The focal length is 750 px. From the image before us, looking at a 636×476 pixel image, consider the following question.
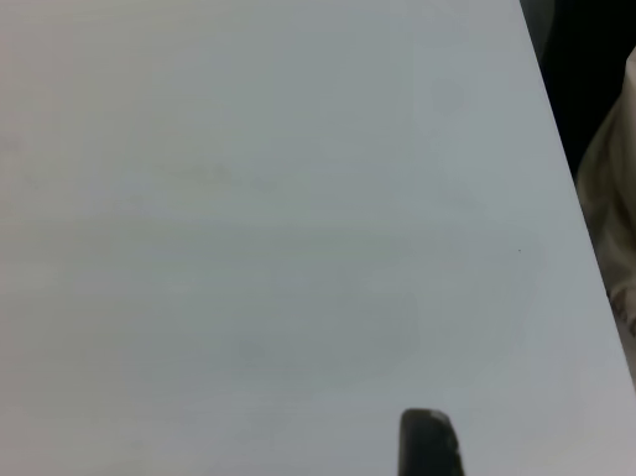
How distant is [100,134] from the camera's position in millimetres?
564

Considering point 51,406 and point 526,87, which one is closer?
point 51,406

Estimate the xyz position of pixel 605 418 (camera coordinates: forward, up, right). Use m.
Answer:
(0.505, -0.120, 0.191)

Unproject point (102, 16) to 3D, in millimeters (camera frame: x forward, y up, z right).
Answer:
(621, 181, -176)

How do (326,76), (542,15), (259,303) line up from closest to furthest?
(259,303) → (326,76) → (542,15)

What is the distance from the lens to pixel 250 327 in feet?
1.649

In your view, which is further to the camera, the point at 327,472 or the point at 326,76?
the point at 326,76

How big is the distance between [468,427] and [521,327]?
8.7cm

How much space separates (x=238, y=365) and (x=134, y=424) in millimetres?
74

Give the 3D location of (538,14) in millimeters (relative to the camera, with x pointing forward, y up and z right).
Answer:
(1012, 295, 290)

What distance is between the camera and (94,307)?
496mm

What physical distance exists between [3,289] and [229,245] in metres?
0.152

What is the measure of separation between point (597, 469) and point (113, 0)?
0.512m

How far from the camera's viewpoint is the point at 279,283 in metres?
0.522

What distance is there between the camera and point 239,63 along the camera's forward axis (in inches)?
24.26

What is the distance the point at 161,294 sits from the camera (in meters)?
0.506

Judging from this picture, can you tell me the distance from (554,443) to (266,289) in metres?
0.214

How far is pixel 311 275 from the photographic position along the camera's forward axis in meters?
0.528

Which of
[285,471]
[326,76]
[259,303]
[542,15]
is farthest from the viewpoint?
[542,15]

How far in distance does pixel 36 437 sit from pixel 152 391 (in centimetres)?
7.2

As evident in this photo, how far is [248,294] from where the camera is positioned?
514 millimetres

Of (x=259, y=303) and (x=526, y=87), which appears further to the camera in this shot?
(x=526, y=87)

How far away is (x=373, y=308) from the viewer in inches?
20.53
